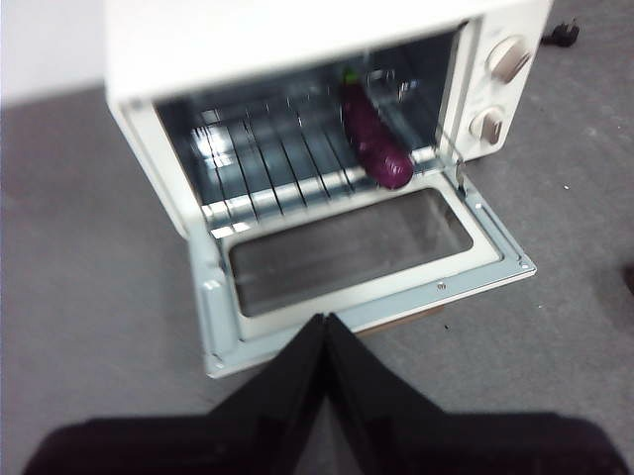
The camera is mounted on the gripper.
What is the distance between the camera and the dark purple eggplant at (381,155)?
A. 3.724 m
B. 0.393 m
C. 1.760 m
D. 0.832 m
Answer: B. 0.393 m
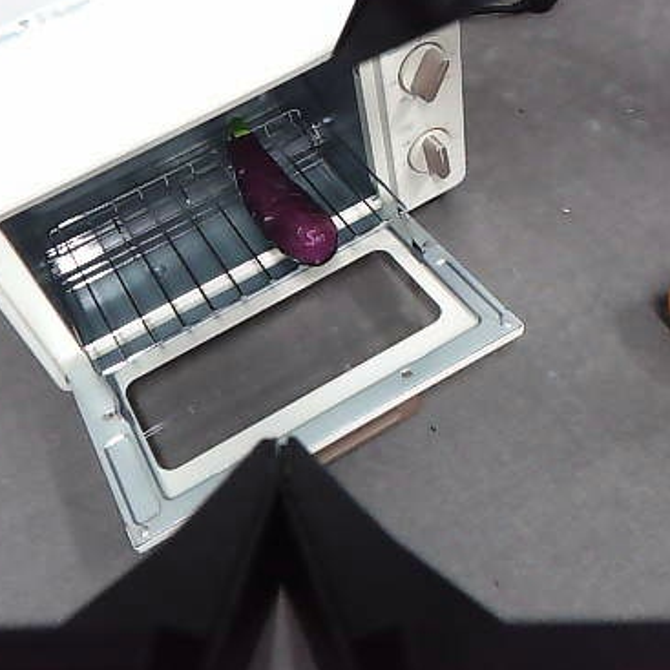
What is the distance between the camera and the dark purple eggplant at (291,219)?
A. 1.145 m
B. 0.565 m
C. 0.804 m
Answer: B. 0.565 m
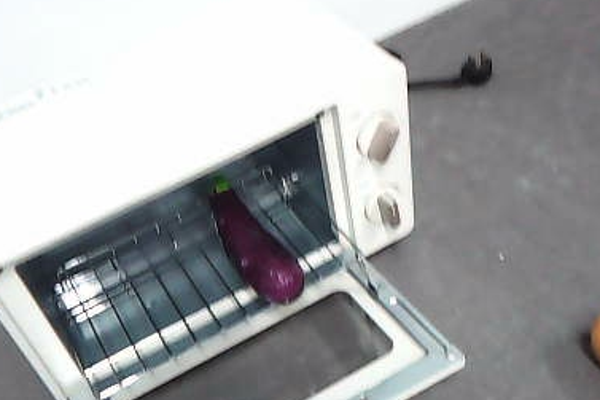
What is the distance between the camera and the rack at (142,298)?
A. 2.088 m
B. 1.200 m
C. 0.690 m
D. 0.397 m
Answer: C. 0.690 m
